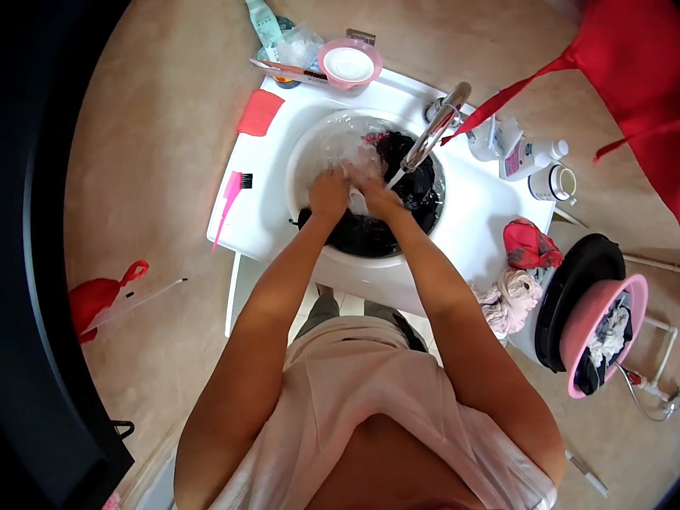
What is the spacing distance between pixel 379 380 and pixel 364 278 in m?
0.270

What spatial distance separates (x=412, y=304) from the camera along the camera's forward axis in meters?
0.532

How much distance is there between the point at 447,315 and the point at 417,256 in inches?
4.34

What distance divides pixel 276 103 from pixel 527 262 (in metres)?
0.696

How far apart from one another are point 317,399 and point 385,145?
51.3 cm

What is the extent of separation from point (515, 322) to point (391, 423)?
0.434 meters

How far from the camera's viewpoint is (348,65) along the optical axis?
0.382 metres

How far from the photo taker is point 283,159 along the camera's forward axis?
53.3 centimetres

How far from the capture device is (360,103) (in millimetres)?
503

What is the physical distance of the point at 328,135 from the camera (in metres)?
0.531

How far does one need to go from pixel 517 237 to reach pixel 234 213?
664 mm

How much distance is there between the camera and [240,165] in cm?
53.8

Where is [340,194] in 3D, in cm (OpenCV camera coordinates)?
(0.1, -11.8, 50.5)

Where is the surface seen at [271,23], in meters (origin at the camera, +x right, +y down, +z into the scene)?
(-0.138, -0.431, 0.332)

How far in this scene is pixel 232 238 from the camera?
1.852ft

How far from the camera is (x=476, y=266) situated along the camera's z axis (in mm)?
656

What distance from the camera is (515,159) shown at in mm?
448

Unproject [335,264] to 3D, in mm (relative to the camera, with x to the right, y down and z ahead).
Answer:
(-10, 20, 536)

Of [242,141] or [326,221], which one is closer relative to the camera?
[326,221]
